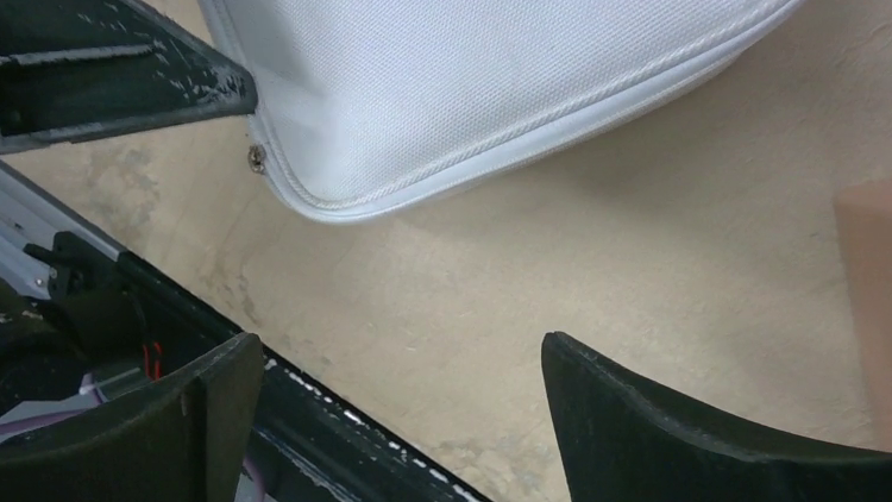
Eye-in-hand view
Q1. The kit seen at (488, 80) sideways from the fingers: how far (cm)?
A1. right 3.0 centimetres

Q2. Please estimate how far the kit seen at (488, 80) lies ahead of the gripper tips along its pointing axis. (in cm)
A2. about 8.8 centimetres

